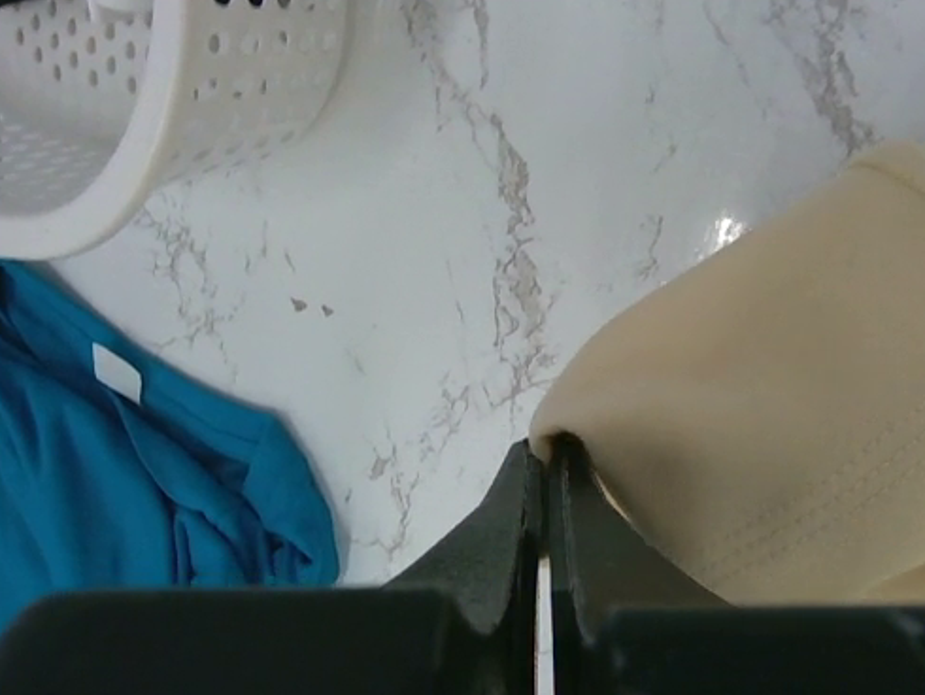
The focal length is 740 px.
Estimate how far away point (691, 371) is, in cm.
14.6
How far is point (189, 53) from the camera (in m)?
0.160
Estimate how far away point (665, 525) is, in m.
0.141
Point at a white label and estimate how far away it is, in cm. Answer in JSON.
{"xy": [116, 372], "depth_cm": 31.6}
